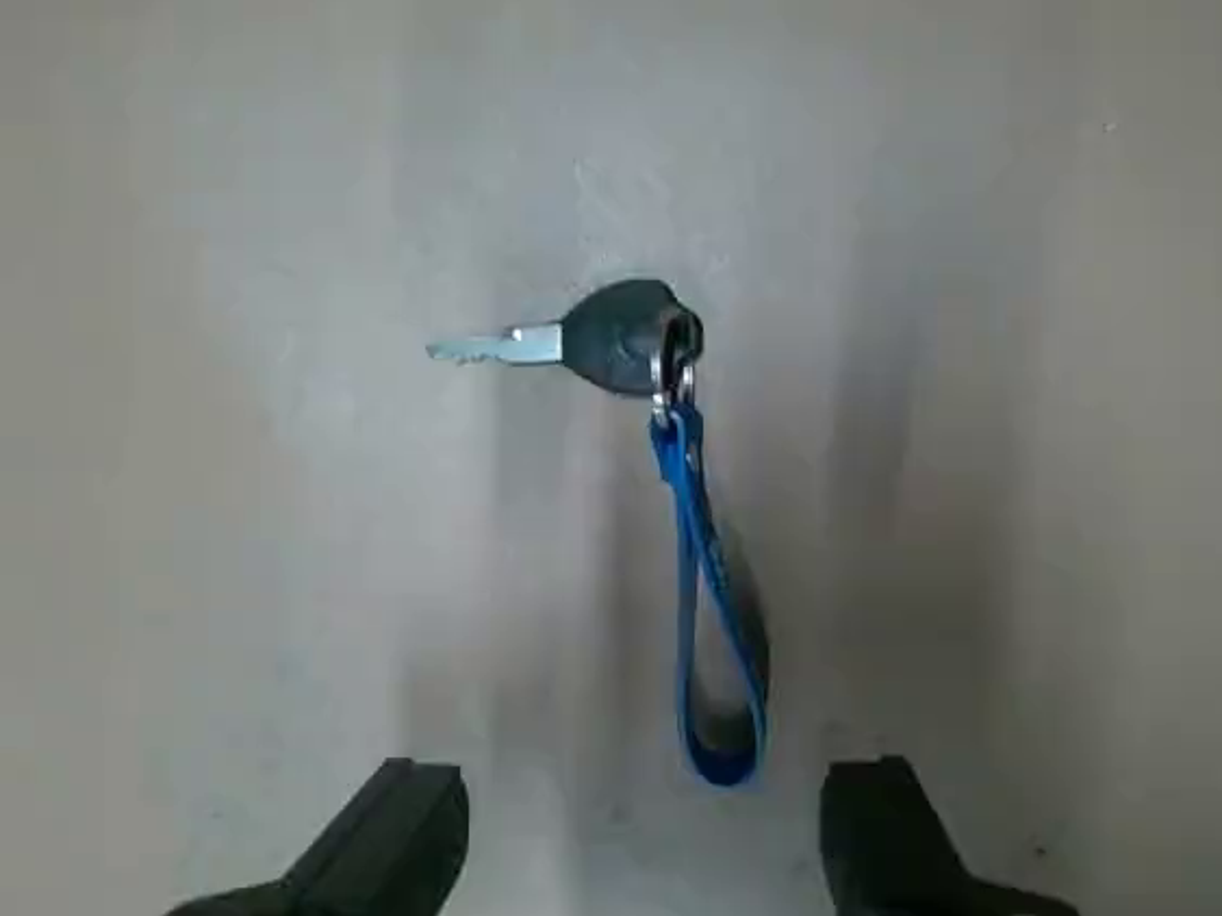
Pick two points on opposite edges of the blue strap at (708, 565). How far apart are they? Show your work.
Actual size ≈ 9.8 cm
Edge pixels: (695, 409), (728, 786)
Size in pixels = √((728 - 695)² + (786 - 409)²) = 378 px
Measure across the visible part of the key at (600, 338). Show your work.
Actual size ≈ 5.8 cm
Edge pixels: (469, 338), (702, 338)
Size in pixels = 702 - 469 = 233 px
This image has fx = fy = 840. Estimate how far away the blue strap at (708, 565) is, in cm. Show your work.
Depth = focal length × actual size / size in pixels = 840 × 9.8 / 378 = 21.8 cm
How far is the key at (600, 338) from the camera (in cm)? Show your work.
Depth = focal length × actual size / size in pixels = 840 × 5.8 / 233 = 20.9 cm
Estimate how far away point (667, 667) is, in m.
0.222
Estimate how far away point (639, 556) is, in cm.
21.8
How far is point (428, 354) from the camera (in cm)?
21.0
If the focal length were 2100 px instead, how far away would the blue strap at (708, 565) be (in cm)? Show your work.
Depth = focal length × actual size / size in pixels = 2100 × 9.8 / 378 = 54.4 cm
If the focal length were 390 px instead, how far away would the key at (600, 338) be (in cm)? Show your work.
Depth = focal length × actual size / size in pixels = 390 × 5.8 / 233 = 9.7 cm
